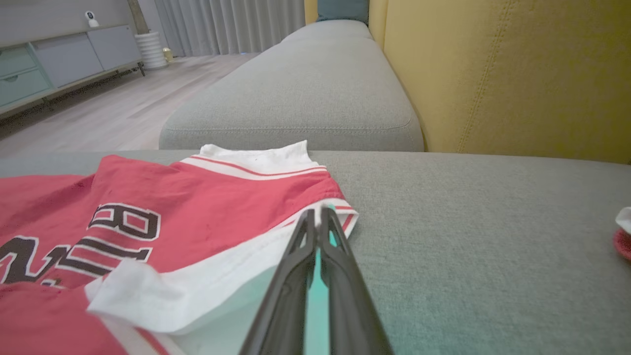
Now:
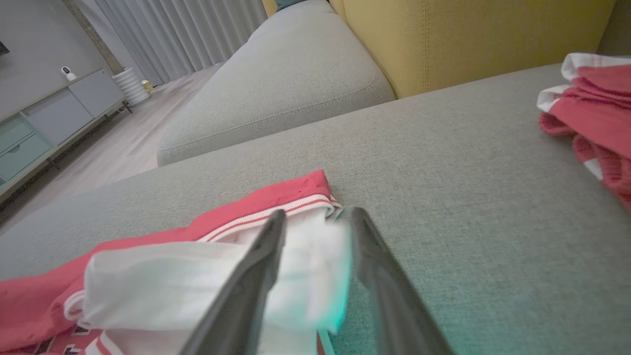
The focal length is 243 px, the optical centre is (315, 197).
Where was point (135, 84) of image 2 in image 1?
[156, 49]
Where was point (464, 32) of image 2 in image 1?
[520, 103]
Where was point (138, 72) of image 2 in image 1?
[163, 38]
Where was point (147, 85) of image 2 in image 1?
[168, 53]
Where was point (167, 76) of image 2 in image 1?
[190, 50]
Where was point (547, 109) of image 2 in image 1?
[628, 229]
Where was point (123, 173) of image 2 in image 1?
[118, 135]
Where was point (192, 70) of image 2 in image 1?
[217, 52]
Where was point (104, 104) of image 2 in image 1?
[118, 60]
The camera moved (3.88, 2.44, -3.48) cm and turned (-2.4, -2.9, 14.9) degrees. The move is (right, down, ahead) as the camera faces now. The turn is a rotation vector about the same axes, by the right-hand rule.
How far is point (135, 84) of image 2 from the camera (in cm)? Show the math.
Match in image 1: (156, 49)
Lens distortion: small
With the camera's turn undone = (156, 49) rotated by (2.4, 2.9, -14.9) degrees = (137, 85)
Disparity in x = 137 - 135 = 2 px, too small to triangulate
Estimated depth ≈ 282.8 cm
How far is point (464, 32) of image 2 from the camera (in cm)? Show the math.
Match in image 1: (520, 103)
Lens distortion: small
With the camera's turn undone = (520, 103) rotated by (2.4, 2.9, -14.9) degrees = (512, 32)
Disparity in x = 512 - 464 = 48 px
Pixels from centre = 512 - 315 = 197 px
Depth = (focal length * move right - pixels from centre * move ahead) / disparity = (243 * 3.88 - 197 * (-3.48)) / 48 = (942.84 - (-685.56)) / 48 = 1628.4 / 48 = 33.9 cm
